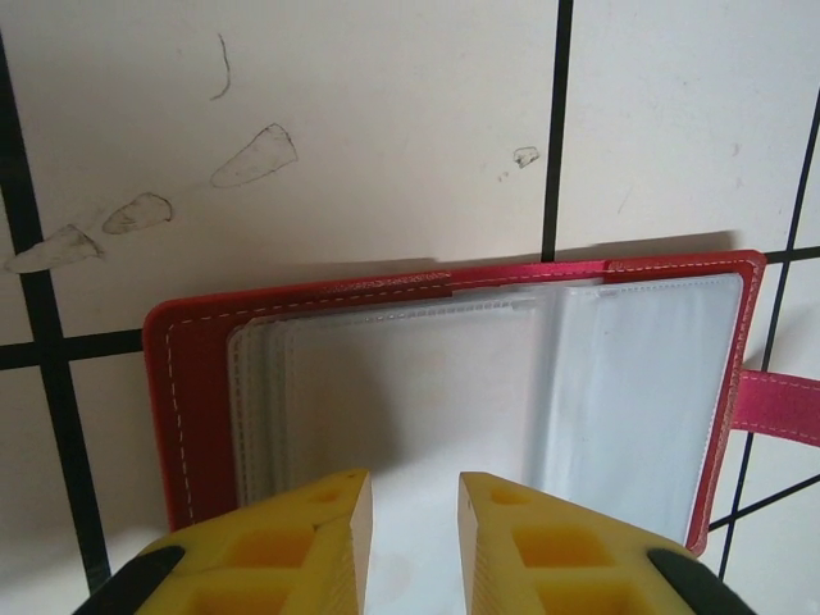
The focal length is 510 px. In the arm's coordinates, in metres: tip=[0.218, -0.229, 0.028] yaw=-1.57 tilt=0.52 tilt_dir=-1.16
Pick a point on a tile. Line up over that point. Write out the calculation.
Tile: at (39, 541)
Going straight down, the gripper lands at: (388, 464)
Error right in the image ≈ -0.062 m
Error up in the image ≈ -0.003 m
Image right, in the arm's axes = (cos(yaw), sin(yaw)) = (cos(-1.57), sin(-1.57)) = (0.001, -1.000)
Image up, in the arm's axes = (-sin(yaw), cos(yaw)) = (1.000, 0.001)
Move = error right × image right + error up × image up = -0.062 × (0.001, -1.000) + (-0.003) × (1.000, 0.001) = (-0.003, 0.062) m
Target = tip + move = (0.218, -0.229) + (-0.003, 0.062) = (0.215, -0.167) m
Distance to move = √((-0.003)² + 0.062²) = 0.062 m
Lined up before the move (within 0.02 m)? 0.062 ≥ 0.02, so no
